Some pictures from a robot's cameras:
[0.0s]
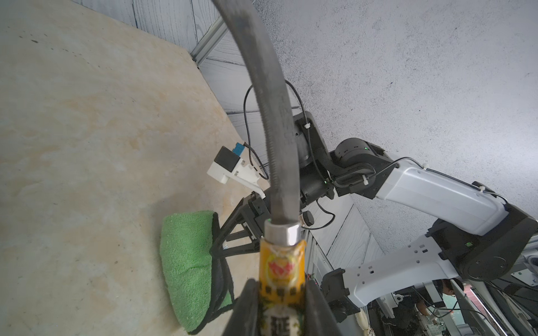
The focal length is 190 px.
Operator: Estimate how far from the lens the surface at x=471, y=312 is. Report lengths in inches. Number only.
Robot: 23.8
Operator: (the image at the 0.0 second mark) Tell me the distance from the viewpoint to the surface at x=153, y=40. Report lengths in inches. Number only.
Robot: 19.1
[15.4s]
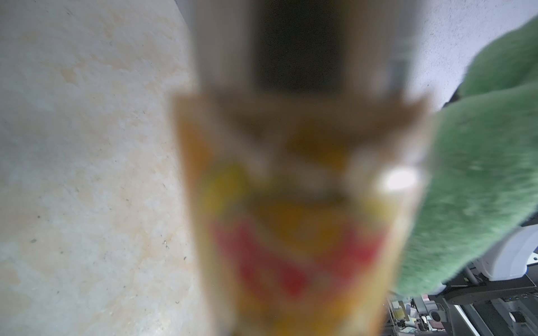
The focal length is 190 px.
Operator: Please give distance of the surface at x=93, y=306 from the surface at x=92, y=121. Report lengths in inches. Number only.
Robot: 7.5
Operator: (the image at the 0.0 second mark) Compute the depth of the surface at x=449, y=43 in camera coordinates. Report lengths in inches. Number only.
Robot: 18.7
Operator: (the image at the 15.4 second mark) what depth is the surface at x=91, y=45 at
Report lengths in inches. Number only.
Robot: 10.1
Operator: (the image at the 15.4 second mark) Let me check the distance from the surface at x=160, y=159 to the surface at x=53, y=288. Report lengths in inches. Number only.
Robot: 6.9
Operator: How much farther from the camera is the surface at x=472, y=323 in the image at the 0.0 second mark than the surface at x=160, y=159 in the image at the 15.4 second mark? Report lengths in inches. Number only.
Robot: 11.9
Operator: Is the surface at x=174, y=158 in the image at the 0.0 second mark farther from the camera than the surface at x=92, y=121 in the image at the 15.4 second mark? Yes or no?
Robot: yes
